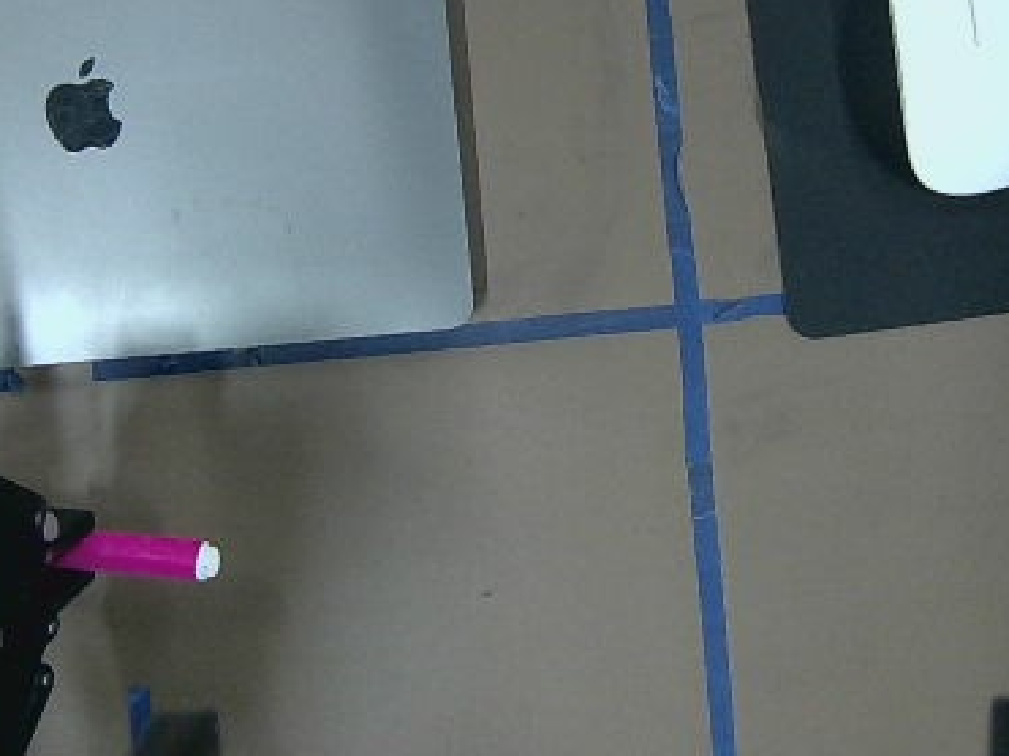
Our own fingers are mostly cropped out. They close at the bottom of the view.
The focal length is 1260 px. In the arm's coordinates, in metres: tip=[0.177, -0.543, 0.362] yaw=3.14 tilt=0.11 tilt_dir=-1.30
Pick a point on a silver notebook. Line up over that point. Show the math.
Silver notebook: pixel (66, 99)
Going straight down, the gripper lands at: (567, 422)
Offset right in the picture: about -0.198 m
Offset up in the picture: about 0.137 m
Picture right, in the arm's axes = (cos(yaw), sin(yaw)) = (cos(3.14), sin(3.14)) = (-1.000, 0.002)
Picture up, in the arm's axes = (-sin(yaw), cos(yaw)) = (-0.002, -1.000)
Move = offset right * picture right + offset up * picture up = -0.198 * (-1.000, 0.002) + 0.137 * (-0.002, -1.000) = (0.198, -0.137) m
Target = tip + move = (0.177, -0.543) + (0.198, -0.137) = (0.375, -0.680) m
Length of the move = sqrt(0.198^2 + (-0.137)^2) = 0.241 m
Lined up already (within 0.02 m)? 0.241 >= 0.02, so no
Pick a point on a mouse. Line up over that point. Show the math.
Mouse: pixel (972, 44)
Going straight down, the gripper lands at: (567, 422)
Offset right in the picture: about 0.158 m
Offset up in the picture: about 0.144 m
Picture right, in the arm's axes = (cos(yaw), sin(yaw)) = (cos(3.14), sin(3.14)) = (-1.000, 0.002)
Picture up, in the arm's axes = (-sin(yaw), cos(yaw)) = (-0.002, -1.000)
Move = offset right * picture right + offset up * picture up = 0.158 * (-1.000, 0.002) + 0.144 * (-0.002, -1.000) = (-0.158, -0.144) m
Target = tip + move = (0.177, -0.543) + (-0.158, -0.144) = (0.019, -0.687) m
Length of the move = sqrt((-0.158)^2 + (-0.144)^2) = 0.214 m
Lined up already (within 0.02 m)? 0.214 >= 0.02, so no
